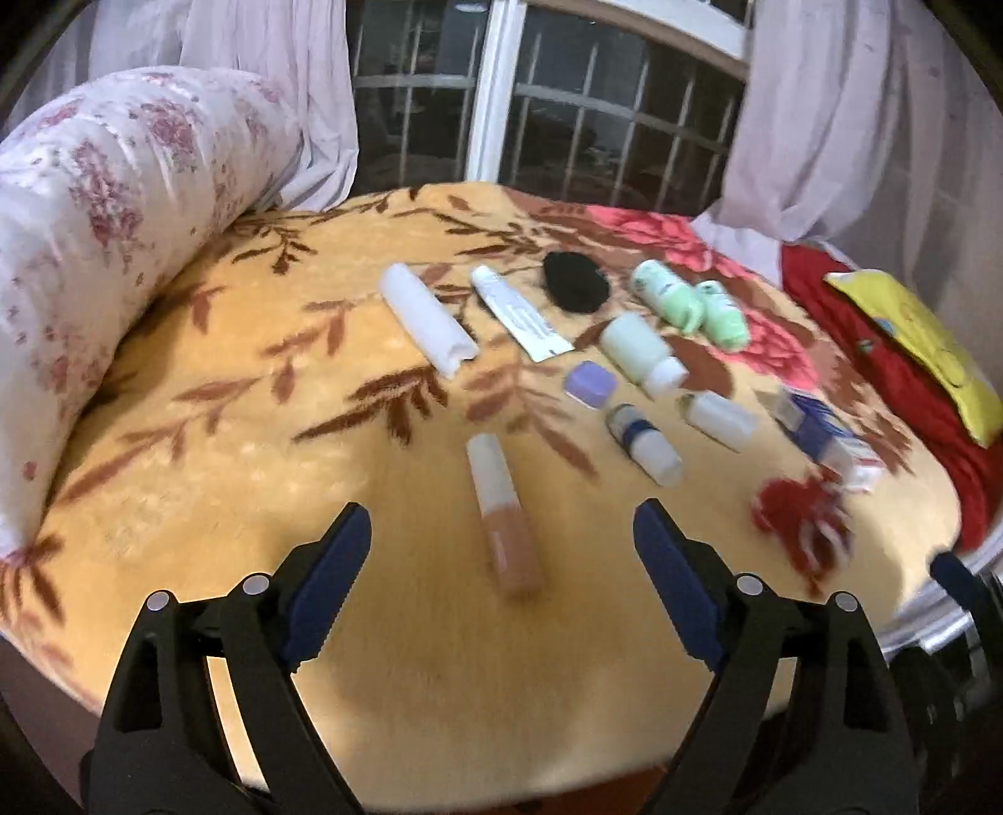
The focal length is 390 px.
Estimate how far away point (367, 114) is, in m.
0.53
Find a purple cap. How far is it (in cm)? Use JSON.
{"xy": [590, 383], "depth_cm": 26.1}
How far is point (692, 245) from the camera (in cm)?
57.0
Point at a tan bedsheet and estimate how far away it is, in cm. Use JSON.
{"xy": [269, 394], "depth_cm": 21.2}
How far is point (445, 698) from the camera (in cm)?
10.6
